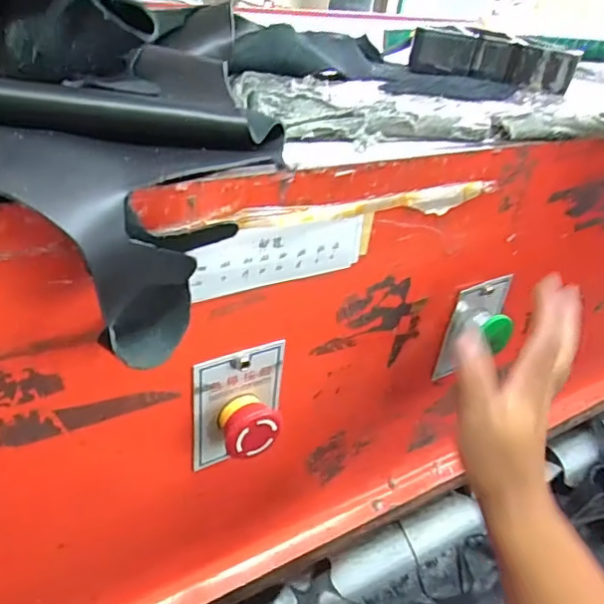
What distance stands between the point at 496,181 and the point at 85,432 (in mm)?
295

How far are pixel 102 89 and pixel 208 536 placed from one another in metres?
0.325

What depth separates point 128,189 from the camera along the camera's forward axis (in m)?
0.237

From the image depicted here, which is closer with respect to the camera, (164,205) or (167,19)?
(164,205)

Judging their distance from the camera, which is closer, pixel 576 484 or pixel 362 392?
pixel 362 392

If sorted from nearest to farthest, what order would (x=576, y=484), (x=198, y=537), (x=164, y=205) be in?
(x=164, y=205)
(x=198, y=537)
(x=576, y=484)

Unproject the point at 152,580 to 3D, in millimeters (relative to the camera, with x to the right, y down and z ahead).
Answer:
(-109, 204, 413)

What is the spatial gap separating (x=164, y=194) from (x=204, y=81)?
97mm

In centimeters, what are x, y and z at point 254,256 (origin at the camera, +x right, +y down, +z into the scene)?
(-2.5, -2.4, 29.8)

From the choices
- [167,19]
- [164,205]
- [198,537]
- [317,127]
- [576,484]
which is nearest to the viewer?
[164,205]

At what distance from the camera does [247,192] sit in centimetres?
27.6

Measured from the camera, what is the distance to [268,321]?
33.1cm

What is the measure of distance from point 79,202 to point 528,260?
0.345 m

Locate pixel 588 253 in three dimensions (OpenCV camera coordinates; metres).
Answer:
(0.405, -0.068, 0.796)

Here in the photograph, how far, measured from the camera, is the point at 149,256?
246mm

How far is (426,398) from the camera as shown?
0.468 metres

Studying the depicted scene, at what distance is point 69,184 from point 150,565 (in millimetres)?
299

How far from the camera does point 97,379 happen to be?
0.943 ft

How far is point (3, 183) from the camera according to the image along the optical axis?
20.8 centimetres

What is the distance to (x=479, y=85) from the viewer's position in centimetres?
42.2

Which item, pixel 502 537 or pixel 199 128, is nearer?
pixel 199 128

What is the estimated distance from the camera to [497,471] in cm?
36.0

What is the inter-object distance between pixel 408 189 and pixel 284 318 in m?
0.106
